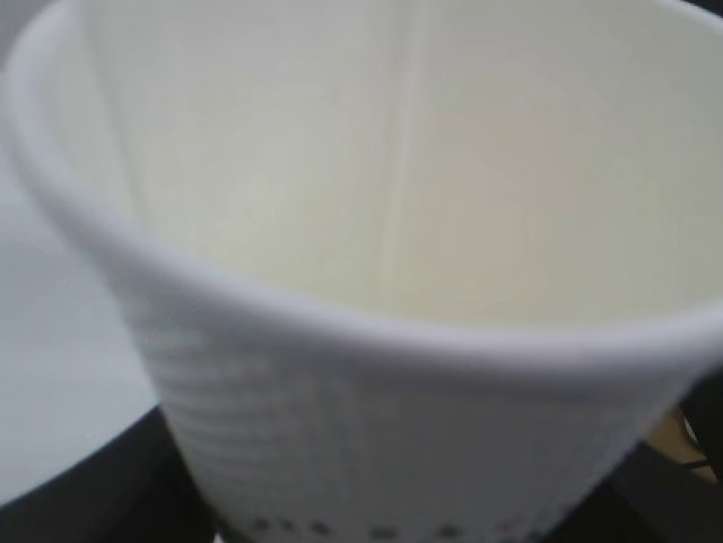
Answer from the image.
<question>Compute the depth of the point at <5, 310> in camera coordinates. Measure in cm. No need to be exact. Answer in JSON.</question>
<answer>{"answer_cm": 27}</answer>
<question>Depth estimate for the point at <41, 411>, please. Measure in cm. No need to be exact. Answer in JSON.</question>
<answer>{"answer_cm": 23}</answer>
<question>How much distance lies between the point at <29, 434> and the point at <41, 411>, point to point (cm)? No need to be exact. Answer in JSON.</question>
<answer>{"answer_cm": 1}</answer>
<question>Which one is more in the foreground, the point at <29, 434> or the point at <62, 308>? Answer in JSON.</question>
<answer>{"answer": "point at <29, 434>"}</answer>
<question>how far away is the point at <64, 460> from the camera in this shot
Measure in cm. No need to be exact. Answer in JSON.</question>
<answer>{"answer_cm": 21}</answer>
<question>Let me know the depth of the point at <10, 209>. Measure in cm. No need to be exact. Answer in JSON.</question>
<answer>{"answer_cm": 33}</answer>
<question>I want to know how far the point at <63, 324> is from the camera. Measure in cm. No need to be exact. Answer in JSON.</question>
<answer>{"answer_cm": 26}</answer>
